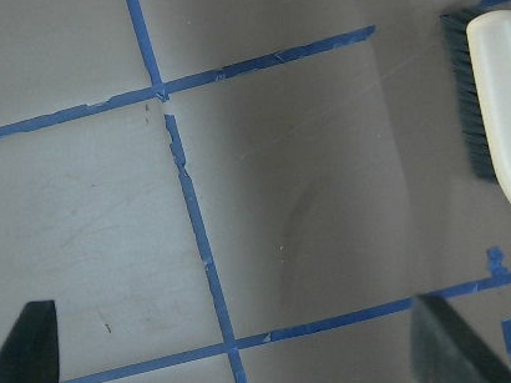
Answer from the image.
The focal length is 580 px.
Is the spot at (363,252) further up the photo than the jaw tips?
Yes.
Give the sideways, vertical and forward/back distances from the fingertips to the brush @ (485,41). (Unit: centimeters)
20.3 cm to the right, 7.4 cm up and 27.1 cm forward, relative to the hand.
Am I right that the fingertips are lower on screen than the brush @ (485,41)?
Yes.
